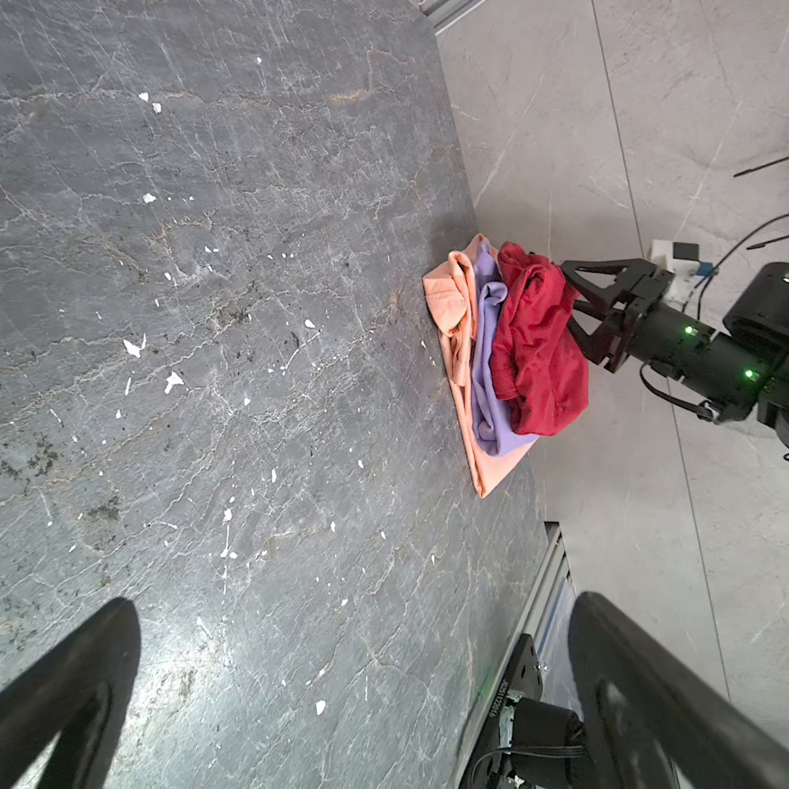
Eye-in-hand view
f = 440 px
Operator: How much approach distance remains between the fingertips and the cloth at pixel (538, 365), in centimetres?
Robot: 34.7 centimetres
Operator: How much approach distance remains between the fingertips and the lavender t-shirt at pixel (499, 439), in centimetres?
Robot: 31.9 centimetres
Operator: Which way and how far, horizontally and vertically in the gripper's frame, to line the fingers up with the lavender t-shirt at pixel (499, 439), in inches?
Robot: right: 6.0 inches, down: 6.8 inches
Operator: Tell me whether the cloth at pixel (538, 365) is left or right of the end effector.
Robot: right
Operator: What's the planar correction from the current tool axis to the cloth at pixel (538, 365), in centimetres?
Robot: right: 19.2 centimetres, down: 10.7 centimetres
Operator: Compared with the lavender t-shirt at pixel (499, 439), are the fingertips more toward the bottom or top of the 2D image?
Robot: bottom
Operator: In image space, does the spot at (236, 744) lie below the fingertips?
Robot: yes
